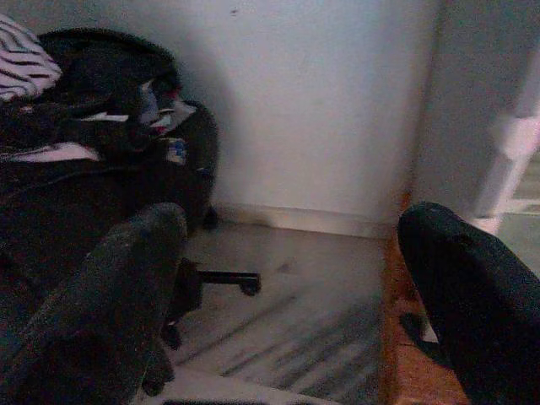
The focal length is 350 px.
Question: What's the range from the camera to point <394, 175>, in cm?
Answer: 85.8 cm.

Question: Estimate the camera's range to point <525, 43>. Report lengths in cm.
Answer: 27.8 cm.

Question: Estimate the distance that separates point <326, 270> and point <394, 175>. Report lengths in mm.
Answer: 314 mm.

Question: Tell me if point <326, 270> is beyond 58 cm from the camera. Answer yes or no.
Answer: Yes.

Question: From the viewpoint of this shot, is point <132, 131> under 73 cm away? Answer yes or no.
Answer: Yes.

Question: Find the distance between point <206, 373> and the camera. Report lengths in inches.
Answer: 32.4 in.

